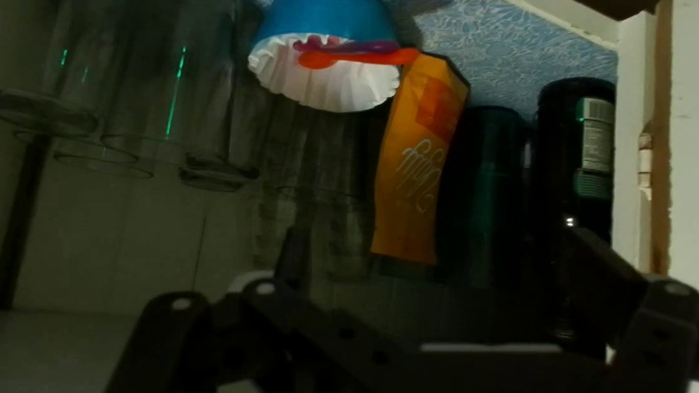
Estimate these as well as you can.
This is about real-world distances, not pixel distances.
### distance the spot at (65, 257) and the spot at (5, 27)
26.7 cm

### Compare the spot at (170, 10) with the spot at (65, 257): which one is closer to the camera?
the spot at (170, 10)

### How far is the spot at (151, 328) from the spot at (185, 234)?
43.9 cm

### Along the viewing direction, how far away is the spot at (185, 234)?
51.5 cm

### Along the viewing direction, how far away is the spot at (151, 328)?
9.9 cm

